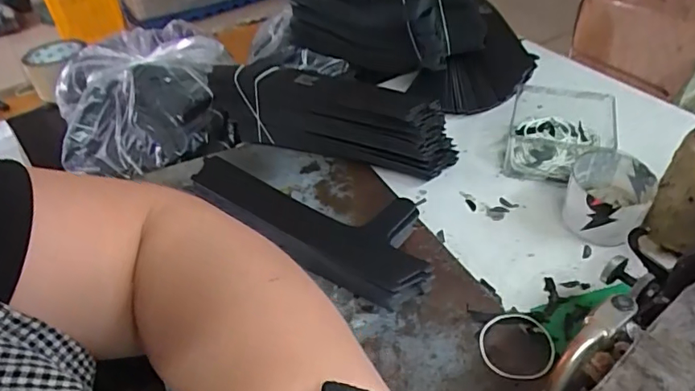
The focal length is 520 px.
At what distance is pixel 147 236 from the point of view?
23.5cm

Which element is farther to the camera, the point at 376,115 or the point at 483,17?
the point at 483,17

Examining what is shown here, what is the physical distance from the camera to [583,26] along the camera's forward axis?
174.1 centimetres

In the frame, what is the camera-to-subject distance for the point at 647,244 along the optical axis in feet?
1.49

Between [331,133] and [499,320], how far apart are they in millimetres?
249

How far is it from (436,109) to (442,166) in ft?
0.20

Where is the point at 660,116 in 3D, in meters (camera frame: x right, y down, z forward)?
(0.338, -0.085, 0.564)

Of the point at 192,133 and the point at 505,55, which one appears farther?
the point at 505,55

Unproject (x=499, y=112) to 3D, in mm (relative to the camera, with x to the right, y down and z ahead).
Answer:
(180, -98, 618)

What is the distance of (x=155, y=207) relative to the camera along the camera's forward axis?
24.8 cm

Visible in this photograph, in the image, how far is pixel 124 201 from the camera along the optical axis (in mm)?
245

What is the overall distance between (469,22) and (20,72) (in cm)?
69.6

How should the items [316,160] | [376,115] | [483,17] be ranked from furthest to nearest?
[483,17]
[316,160]
[376,115]

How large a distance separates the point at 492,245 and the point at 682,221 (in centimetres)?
15.2

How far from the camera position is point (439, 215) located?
49.9cm

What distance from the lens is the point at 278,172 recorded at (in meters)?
0.56

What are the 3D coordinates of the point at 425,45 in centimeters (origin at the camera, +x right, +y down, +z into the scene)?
(8.9, -17.0, 59.4)

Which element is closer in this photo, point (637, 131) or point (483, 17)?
point (637, 131)

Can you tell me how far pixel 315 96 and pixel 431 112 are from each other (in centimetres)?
11.5

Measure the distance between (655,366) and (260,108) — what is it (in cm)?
42.6

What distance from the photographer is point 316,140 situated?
55.7 cm

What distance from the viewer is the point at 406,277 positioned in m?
0.39

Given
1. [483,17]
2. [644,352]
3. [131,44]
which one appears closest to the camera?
[644,352]
